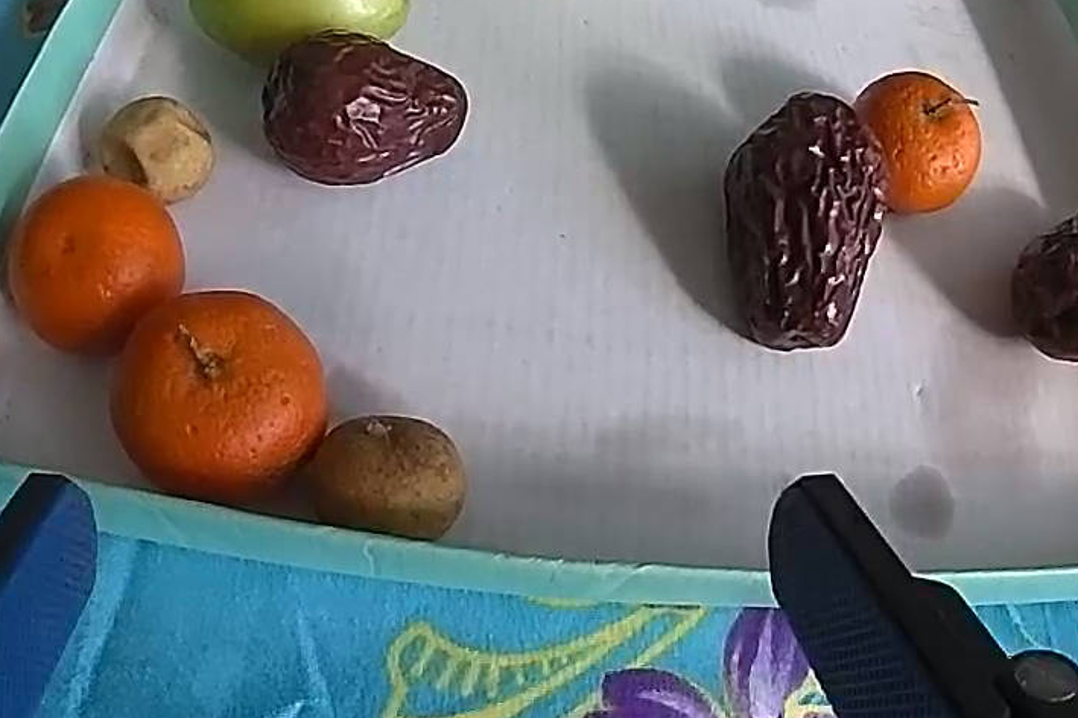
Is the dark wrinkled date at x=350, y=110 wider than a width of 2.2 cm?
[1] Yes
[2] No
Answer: [1] Yes
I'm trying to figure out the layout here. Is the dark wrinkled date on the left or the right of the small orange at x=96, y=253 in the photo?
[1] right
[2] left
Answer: [1] right
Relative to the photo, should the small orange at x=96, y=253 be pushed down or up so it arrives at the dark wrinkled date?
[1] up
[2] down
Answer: [1] up
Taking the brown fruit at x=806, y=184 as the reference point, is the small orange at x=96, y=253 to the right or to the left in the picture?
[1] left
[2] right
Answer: [1] left
